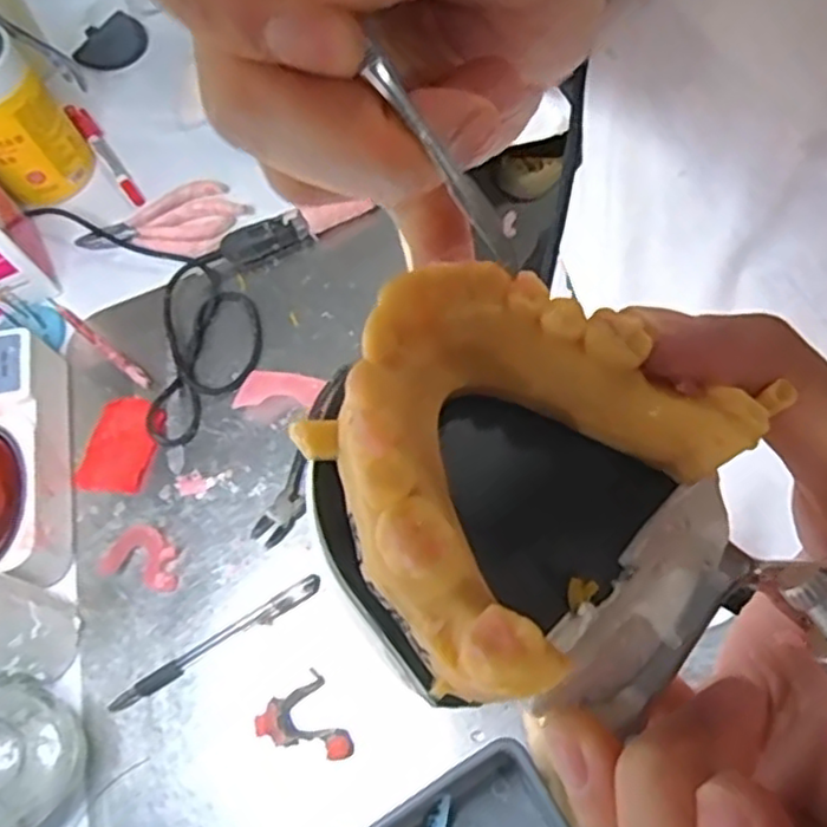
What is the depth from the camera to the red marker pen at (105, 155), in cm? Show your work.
Opposite edges: (70, 104), (143, 204)
True span across the view ≈ 11.3 cm
Apparent span = √((143 − 70)² + (204 − 104)²) = 124 px
Focal length ≈ 780 px
Depth = focal length × true span ÷ apparent span = 780 × 11.3 ÷ 124 = 71.1 cm
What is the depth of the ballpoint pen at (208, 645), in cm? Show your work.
Opposite edges: (108, 710), (320, 579)
True span across the view ≈ 17.6 cm
Apparent span = √((320 − 108)² + (710 − 579)²) = 249 px
Depth = focal length × true span ÷ apparent span = 780 × 17.6 ÷ 249 = 55.1 cm
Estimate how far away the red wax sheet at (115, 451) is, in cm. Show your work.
Opposite edges: (142, 397), (102, 493)
True span across the view ≈ 8.2 cm
Apparent span = √((142 − 102)² + (493 − 397)²) = 104 px
Depth = focal length × true span ÷ apparent span = 780 × 8.2 ÷ 104 = 61.5 cm
